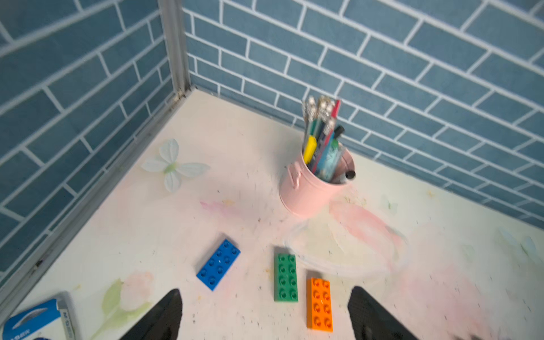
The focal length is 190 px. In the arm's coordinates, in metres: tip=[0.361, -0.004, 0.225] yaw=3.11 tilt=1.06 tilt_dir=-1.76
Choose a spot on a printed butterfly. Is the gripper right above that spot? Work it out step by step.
Printed butterfly: at (171, 166)
Where the gripper would land: (226, 305)
Offset right in the image ≈ -0.129 m
Offset up in the image ≈ 0.221 m
Image right, in the arm's axes = (cos(yaw), sin(yaw)) = (cos(3.11), sin(3.11)) = (-1.000, 0.032)
Image up, in the arm's axes = (-sin(yaw), cos(yaw)) = (-0.032, -1.000)
Move = offset right × image right + offset up × image up = -0.129 × (-1.000, 0.032) + 0.221 × (-0.032, -1.000) = (0.122, -0.225) m
Target = tip + move = (0.361, -0.004) + (0.122, -0.225) = (0.483, -0.229) m
Distance to move = √(0.122² + (-0.225)²) = 0.256 m
Lined up (within 0.02 m)? 0.256 ≥ 0.02, so no
